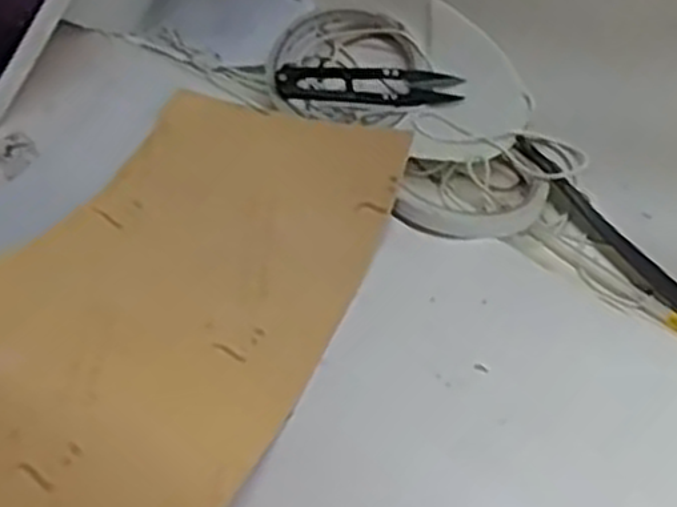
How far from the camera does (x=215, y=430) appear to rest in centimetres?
43.4

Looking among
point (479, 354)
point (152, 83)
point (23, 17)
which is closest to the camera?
point (479, 354)

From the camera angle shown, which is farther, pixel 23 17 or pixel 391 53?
pixel 391 53

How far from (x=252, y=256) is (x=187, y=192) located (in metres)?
0.05

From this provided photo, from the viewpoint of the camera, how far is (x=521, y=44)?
538 millimetres

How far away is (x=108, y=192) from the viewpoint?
51.7cm

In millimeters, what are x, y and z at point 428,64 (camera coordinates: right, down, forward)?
(52, -108, 568)

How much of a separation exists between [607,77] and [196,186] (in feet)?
0.71

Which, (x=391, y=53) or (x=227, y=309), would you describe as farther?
(x=391, y=53)

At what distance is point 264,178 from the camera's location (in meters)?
0.51

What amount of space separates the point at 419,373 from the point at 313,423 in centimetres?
5.2

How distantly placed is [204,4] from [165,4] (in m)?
0.02

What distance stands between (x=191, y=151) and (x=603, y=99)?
21.5 cm

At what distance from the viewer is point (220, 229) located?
0.49 m

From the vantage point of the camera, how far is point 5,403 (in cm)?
40.9

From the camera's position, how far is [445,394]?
0.44 metres

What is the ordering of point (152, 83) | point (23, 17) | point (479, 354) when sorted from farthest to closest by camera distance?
point (152, 83), point (23, 17), point (479, 354)

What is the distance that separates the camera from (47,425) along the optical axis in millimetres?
410

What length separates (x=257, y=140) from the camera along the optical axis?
518 mm

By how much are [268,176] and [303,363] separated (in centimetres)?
10.0

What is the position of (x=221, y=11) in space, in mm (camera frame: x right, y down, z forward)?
(-71, -152, 638)

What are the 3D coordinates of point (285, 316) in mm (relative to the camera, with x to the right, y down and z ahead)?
(-24, 30, 477)
